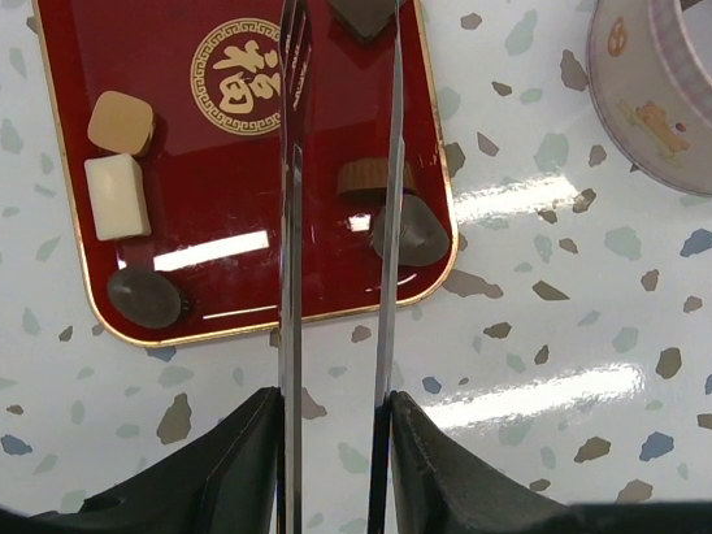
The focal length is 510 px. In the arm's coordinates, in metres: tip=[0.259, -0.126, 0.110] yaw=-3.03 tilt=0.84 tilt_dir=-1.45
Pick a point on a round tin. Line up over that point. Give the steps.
Round tin: at (665, 105)
Spot straight below the gripper: (344, 366)
Error right in the image ≈ 0.131 m
Error up in the image ≈ 0.110 m
Image right, in the arm's axes = (cos(yaw), sin(yaw)) = (cos(-3.03), sin(-3.03)) = (-0.994, -0.111)
Image up, in the arm's axes = (-sin(yaw), cos(yaw)) = (0.111, -0.994)
Move = error right × image right + error up × image up = 0.131 × (-0.994, -0.111) + 0.110 × (0.111, -0.994) = (-0.118, -0.124) m
New position = tip + move = (0.259, -0.126) + (-0.118, -0.124) = (0.141, -0.250) m
Length of the move = √((-0.118)² + (-0.124)²) = 0.171 m
Lined up before the move (within 0.02 m)? 0.171 ≥ 0.02, so no
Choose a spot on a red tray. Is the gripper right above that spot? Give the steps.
Red tray: at (199, 170)
Spot straight below the gripper: (344, 366)
Error right in the image ≈ -0.069 m
Error up in the image ≈ 0.093 m
Image right, in the arm's axes = (cos(yaw), sin(yaw)) = (cos(-3.03), sin(-3.03)) = (-0.994, -0.111)
Image up, in the arm's axes = (-sin(yaw), cos(yaw)) = (0.111, -0.994)
Move = error right × image right + error up × image up = -0.069 × (-0.994, -0.111) + 0.093 × (0.111, -0.994) = (0.079, -0.085) m
New position = tip + move = (0.259, -0.126) + (0.079, -0.085) = (0.338, -0.211) m
Length of the move = √(0.079² + (-0.085)²) = 0.116 m
Lined up (within 0.02 m)? 0.116 ≥ 0.02, so no
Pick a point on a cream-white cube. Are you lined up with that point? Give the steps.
Cream-white cube: at (114, 195)
Spot straight below the gripper: (344, 366)
Error right in the image ≈ -0.101 m
Error up in the image ≈ 0.078 m
Image right, in the arm's axes = (cos(yaw), sin(yaw)) = (cos(-3.03), sin(-3.03)) = (-0.994, -0.111)
Image up, in the arm's axes = (-sin(yaw), cos(yaw)) = (0.111, -0.994)
Move = error right × image right + error up × image up = -0.101 × (-0.994, -0.111) + 0.078 × (0.111, -0.994) = (0.109, -0.066) m
New position = tip + move = (0.259, -0.126) + (0.109, -0.066) = (0.368, -0.192) m
Length of the move = √(0.109² + (-0.066)²) = 0.127 m
Lined up (within 0.02 m)? 0.127 ≥ 0.02, so no
